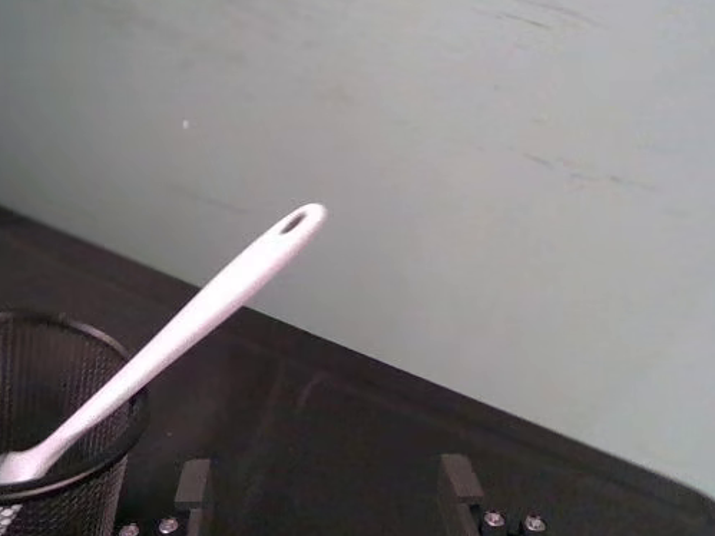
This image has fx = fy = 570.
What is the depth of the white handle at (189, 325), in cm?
19.9
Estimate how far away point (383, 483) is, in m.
0.335
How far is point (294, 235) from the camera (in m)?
0.188
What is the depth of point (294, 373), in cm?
39.9
